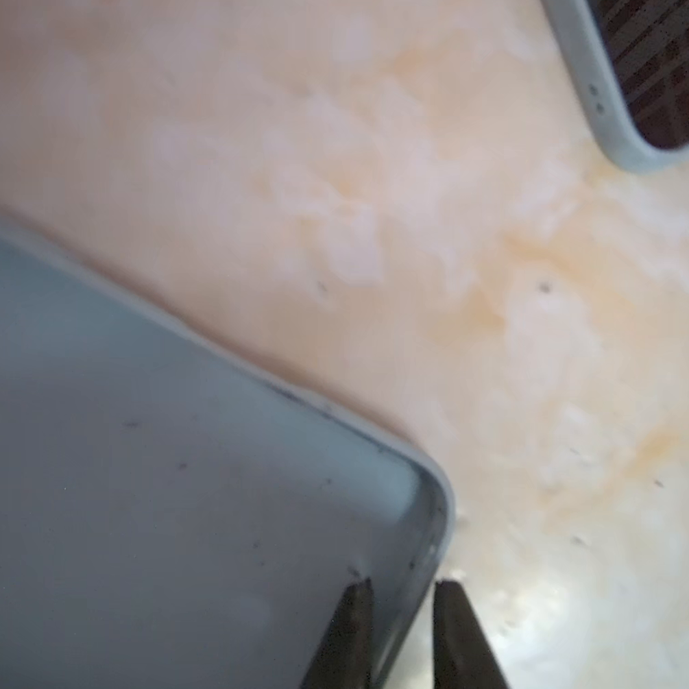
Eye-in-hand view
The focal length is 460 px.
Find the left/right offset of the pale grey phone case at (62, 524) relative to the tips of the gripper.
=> 6.1 cm left
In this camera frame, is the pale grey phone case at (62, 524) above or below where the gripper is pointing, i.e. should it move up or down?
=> up
